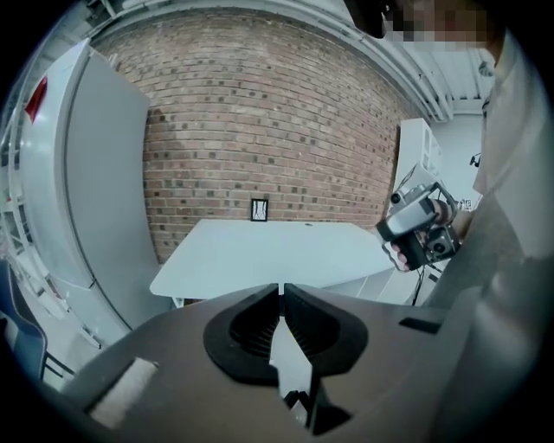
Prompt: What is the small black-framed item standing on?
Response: It is standing on the white table.

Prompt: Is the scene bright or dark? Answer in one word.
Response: Bright

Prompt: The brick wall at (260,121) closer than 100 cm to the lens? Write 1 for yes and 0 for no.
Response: 1

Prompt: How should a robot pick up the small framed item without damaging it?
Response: Grip the frame's edges gently.

